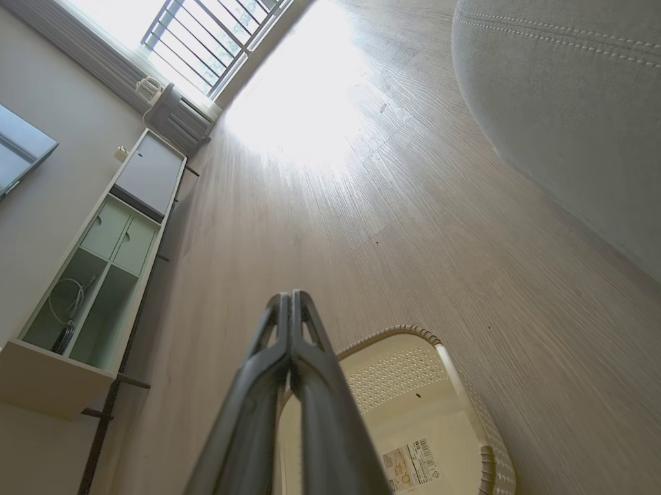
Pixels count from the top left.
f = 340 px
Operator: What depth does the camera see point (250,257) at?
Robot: 124cm.
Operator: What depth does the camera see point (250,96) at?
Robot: 282cm.
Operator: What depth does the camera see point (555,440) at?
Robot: 42cm.
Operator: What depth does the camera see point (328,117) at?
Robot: 140cm.
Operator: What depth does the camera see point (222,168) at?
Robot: 222cm.
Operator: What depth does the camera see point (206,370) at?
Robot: 104cm.
